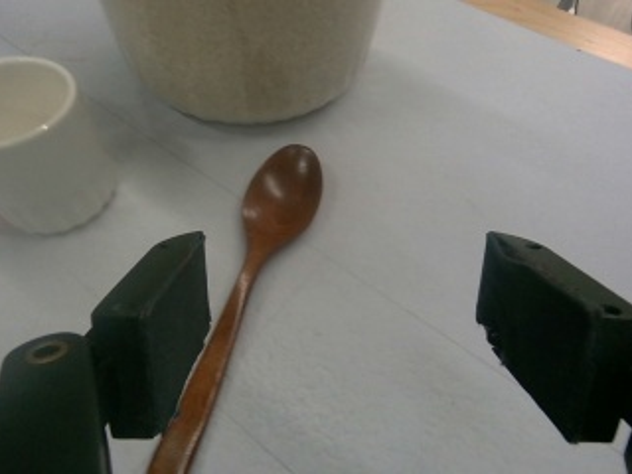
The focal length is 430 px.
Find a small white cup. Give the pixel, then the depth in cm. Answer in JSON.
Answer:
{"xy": [20, 139], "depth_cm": 17.5}

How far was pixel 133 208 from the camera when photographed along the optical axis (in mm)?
243

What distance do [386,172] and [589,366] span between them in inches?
8.28

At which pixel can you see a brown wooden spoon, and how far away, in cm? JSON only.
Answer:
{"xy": [257, 245], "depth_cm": 22.5}

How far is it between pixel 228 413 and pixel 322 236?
104mm

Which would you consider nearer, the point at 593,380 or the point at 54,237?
the point at 593,380

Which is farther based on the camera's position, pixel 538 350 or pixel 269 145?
pixel 269 145

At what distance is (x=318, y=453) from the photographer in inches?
7.12

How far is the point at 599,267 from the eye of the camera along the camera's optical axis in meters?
0.242

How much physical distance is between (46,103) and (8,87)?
1.7cm

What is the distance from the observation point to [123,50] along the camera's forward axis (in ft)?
0.838

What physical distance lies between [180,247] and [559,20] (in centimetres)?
46.9

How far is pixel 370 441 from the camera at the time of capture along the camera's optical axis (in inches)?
7.28

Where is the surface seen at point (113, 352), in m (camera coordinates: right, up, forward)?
(-0.032, -0.019, 0.068)

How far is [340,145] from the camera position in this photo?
281mm

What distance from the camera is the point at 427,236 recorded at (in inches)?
9.70

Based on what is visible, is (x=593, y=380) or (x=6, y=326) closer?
(x=593, y=380)

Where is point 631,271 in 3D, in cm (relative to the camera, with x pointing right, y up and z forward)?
(17.6, -1.9, 24.2)

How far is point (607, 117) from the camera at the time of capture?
0.313 meters
